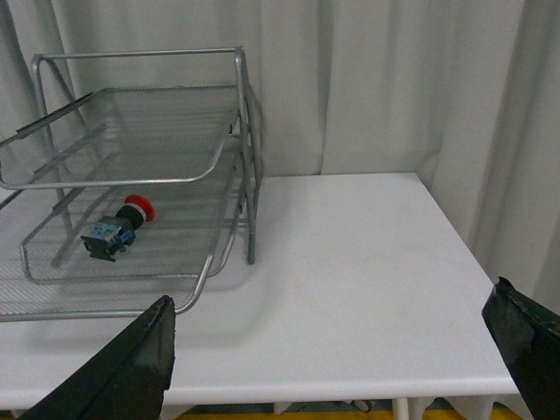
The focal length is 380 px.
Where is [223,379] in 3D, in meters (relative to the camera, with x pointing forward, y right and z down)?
(0.383, -0.056, 0.170)

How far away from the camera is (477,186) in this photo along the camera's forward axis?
2.211 feet

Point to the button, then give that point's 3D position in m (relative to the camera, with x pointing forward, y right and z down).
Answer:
[117, 228], at (0.515, -0.219, 0.025)

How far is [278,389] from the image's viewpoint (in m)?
0.370

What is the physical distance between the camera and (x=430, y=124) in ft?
2.310

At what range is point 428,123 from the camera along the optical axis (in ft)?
2.306

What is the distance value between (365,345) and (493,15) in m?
0.510

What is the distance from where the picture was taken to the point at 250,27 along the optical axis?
1.981 feet

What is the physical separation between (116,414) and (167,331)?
0.024 metres

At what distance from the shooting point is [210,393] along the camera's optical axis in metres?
0.371

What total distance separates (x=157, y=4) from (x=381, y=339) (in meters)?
0.568

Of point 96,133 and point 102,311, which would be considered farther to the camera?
point 96,133

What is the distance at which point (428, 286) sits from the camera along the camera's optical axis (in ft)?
1.595

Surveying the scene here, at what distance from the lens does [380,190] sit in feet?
2.317

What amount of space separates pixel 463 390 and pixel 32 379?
1.428 feet

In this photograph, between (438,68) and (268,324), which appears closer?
(268,324)

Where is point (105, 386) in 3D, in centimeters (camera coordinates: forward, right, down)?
(6.9, -3.1, 3.2)

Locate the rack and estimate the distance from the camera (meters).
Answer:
(248, 218), 0.570 meters
